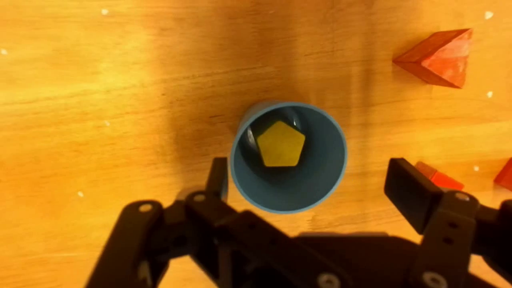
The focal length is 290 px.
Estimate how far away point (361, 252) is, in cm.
8.8
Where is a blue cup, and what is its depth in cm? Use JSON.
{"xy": [285, 190], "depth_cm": 21.5}
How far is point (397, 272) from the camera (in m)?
0.08
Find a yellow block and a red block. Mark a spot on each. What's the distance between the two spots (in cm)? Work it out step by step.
Yellow block: at (280, 141), depth ≈ 23.8 cm
Red block: at (434, 61), depth ≈ 22.4 cm
Offset across the image ≈ 13.2 cm
Depth offset = 23.8 - 22.4 = 1.4 cm
Straight-line distance = √(offset across the image² + depth offset²) = √(13.2² + 1.4²) = 13.3 cm
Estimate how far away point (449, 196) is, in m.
0.12
